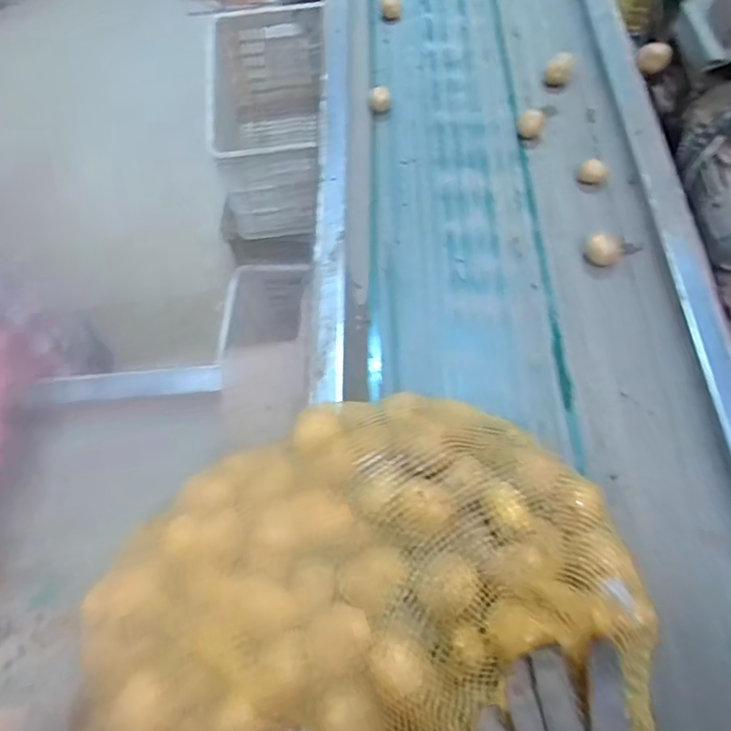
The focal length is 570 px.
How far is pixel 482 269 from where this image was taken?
2.568ft

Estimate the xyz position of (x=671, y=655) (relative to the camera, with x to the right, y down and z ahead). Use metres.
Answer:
(0.302, 0.286, 0.562)

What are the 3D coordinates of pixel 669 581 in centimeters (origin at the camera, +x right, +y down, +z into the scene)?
(31.7, 22.4, 59.3)

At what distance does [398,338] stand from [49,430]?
529 mm

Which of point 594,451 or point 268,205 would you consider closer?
point 594,451

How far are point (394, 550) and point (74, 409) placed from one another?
0.591 meters

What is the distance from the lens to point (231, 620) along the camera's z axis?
0.527 meters

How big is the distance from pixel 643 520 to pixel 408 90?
744mm

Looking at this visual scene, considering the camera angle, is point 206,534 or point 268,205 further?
point 268,205

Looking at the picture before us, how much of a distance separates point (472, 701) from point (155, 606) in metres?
0.327

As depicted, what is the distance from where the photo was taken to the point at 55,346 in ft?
2.986

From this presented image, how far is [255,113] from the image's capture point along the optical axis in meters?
1.606

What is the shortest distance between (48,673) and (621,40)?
1252 mm

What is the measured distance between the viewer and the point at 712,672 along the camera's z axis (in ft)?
1.783

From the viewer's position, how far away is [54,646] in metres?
0.774

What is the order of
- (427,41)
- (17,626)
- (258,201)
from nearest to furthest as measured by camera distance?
(17,626)
(427,41)
(258,201)

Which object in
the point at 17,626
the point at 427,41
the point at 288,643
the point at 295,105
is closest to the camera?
the point at 288,643

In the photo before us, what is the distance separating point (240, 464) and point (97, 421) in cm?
33.3

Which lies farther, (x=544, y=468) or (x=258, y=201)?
(x=258, y=201)

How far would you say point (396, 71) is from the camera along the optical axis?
967 millimetres

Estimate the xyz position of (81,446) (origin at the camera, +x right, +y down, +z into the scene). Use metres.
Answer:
(-0.422, 0.120, 0.846)

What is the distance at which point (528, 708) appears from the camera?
388mm

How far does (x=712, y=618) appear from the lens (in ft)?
1.840
